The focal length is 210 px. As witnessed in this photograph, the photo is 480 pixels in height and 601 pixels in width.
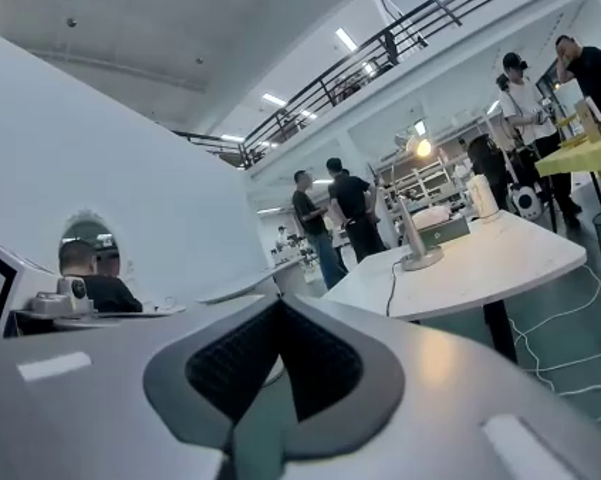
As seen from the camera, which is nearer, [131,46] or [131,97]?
[131,46]

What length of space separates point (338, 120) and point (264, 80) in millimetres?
3406

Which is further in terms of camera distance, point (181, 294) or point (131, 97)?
point (131, 97)

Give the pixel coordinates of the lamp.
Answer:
(412, 217)

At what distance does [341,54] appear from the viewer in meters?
4.590

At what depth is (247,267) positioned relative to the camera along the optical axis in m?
2.297

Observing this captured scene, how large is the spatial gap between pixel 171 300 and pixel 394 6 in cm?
529.1

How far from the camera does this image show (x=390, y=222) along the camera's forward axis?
123.47 inches

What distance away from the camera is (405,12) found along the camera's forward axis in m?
2.210

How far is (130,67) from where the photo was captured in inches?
120.79

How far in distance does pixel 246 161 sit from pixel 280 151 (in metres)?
1.306

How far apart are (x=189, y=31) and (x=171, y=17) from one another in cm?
54.3

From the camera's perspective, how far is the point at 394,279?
663mm

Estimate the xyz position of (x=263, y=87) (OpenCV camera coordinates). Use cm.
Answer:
(-103.7, -438.5, 514.9)

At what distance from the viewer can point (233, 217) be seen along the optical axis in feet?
7.543

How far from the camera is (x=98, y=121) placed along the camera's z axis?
48.34 inches

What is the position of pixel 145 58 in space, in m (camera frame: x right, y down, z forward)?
(-3.638, -4.045, 3.114)

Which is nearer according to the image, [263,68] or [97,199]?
[97,199]
